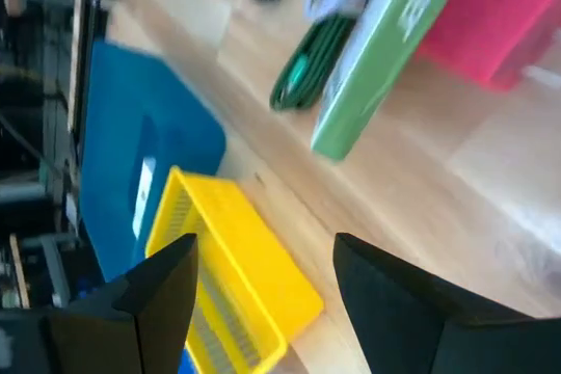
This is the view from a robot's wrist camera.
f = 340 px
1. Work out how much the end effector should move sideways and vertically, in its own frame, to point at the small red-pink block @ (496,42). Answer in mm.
right by 76 mm, up by 64 mm
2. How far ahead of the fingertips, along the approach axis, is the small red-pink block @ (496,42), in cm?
2.6 cm
